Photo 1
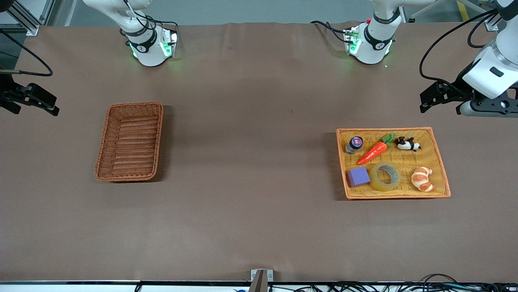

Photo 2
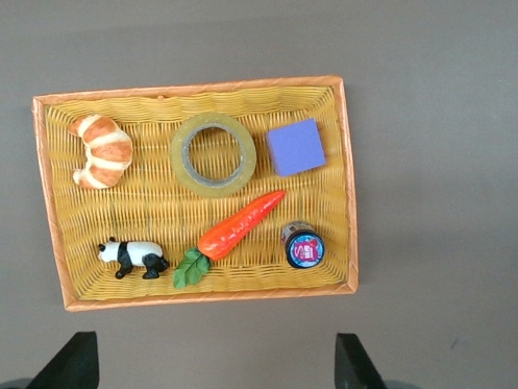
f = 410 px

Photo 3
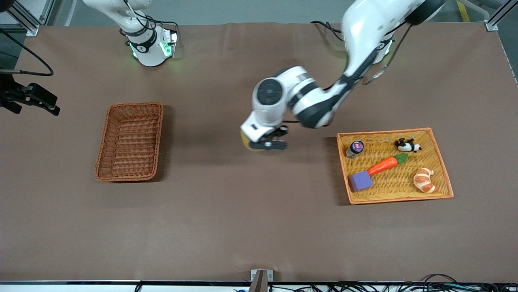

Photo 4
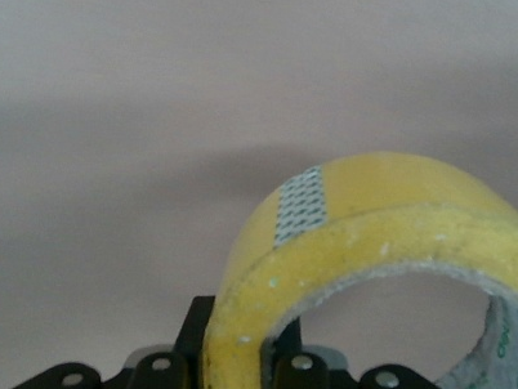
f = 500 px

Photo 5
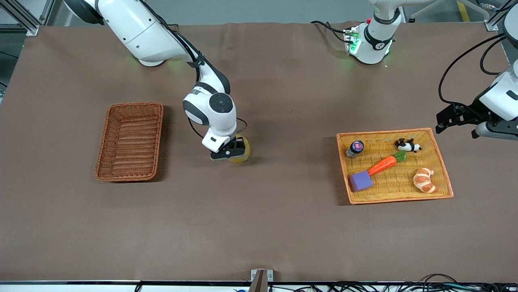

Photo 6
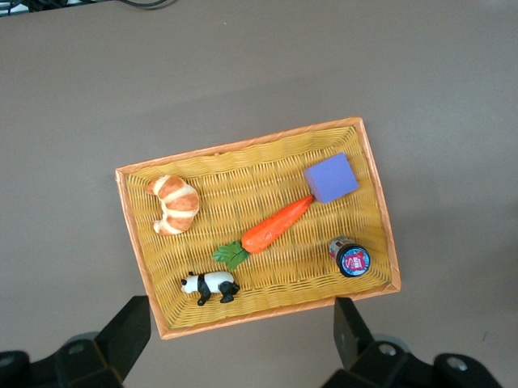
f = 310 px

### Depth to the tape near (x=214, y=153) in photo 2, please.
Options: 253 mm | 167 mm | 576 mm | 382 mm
576 mm

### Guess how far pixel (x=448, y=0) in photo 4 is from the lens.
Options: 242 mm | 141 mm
242 mm

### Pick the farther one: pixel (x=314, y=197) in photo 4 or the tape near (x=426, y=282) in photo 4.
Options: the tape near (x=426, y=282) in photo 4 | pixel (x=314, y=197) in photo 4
the tape near (x=426, y=282) in photo 4

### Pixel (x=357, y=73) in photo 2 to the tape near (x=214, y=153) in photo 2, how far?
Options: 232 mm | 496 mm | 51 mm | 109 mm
232 mm

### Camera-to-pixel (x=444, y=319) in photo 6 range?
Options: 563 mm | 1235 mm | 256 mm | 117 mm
563 mm

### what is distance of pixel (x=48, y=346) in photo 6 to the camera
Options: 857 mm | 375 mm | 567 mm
567 mm

